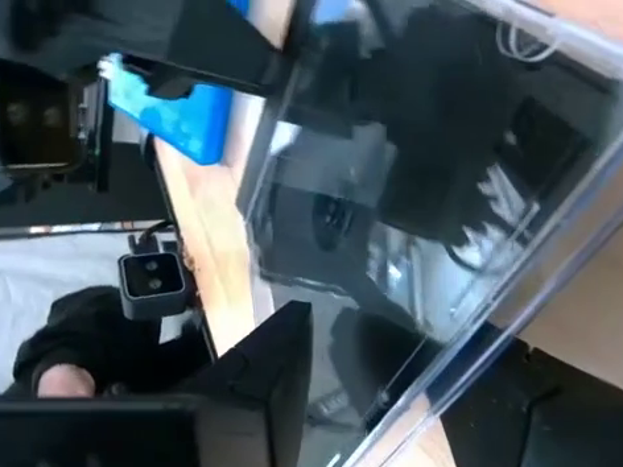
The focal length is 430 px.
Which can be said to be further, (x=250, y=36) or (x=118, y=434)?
(x=250, y=36)

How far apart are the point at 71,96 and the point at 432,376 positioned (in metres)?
0.169

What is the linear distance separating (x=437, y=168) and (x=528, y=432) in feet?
0.184

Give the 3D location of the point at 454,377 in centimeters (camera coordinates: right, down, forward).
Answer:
(2.8, 2.8, 8.3)

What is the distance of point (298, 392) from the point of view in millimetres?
82

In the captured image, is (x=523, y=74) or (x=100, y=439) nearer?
(x=100, y=439)

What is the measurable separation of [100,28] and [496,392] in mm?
161

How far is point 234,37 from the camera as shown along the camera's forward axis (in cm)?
15.2

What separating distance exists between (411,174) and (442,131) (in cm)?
1.2

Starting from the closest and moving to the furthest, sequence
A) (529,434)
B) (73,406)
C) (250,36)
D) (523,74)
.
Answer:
(73,406) < (529,434) < (523,74) < (250,36)

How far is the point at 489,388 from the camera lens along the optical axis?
70mm

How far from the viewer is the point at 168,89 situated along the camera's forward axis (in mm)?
180

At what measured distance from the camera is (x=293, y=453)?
0.080 m

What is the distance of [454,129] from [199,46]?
104mm

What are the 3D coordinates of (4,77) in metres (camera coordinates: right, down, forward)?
(-0.105, -0.054, 0.150)

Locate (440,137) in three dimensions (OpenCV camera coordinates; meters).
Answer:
(0.029, -0.021, 0.095)

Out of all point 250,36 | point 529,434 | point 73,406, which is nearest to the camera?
point 73,406

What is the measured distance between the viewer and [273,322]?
87 mm

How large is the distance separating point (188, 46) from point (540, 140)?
0.126 meters

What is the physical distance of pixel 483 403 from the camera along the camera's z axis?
0.238ft

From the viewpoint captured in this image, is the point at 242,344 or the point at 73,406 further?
the point at 242,344

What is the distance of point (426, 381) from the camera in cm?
9.2

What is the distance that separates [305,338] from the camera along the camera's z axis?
0.287 ft
